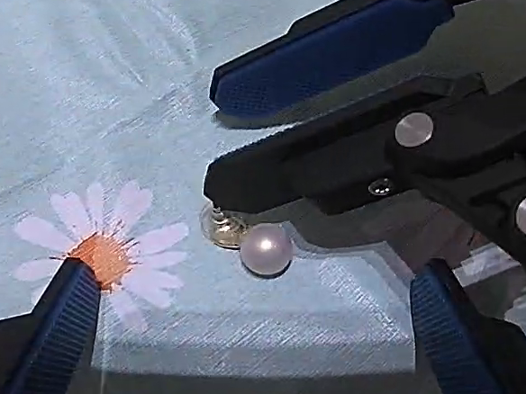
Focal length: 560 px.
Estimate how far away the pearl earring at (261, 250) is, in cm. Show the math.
Physical span ≈ 1.3 cm
Opposite edges: (239, 250), (294, 250)
Span in pixels = 294 - 239 = 55 px
Distance = focal length × physical span / span in pixels = 560 × 1.3 / 55 = 13.2 cm
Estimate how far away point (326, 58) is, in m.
0.129
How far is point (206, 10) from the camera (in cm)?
16.5
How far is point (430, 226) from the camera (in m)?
0.134
